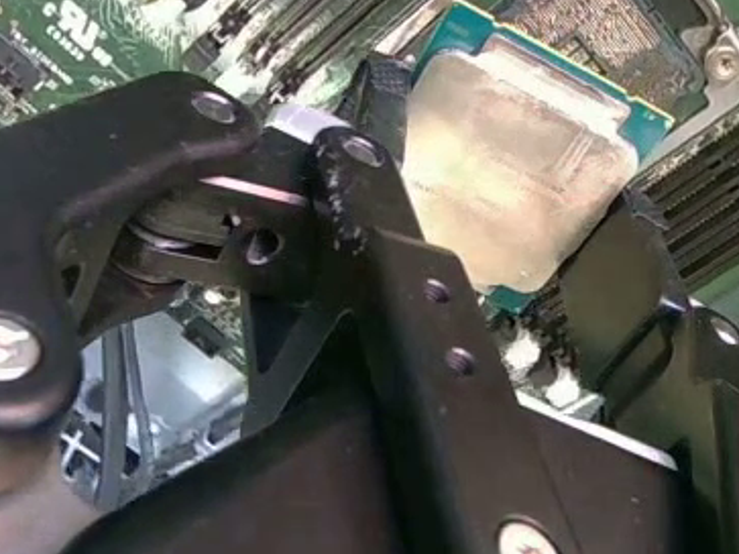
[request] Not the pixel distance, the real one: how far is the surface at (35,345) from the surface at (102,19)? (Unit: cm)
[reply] 16.9 centimeters
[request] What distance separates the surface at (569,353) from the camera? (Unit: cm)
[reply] 24.9 centimeters
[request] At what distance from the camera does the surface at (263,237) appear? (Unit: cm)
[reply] 10.9 centimeters
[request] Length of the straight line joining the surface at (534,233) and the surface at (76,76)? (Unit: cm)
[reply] 14.0 centimeters
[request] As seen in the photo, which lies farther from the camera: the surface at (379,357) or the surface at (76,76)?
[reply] The surface at (76,76)
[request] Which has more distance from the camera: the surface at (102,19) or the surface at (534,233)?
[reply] The surface at (102,19)
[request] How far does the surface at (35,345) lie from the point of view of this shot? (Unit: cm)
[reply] 6.5 centimeters
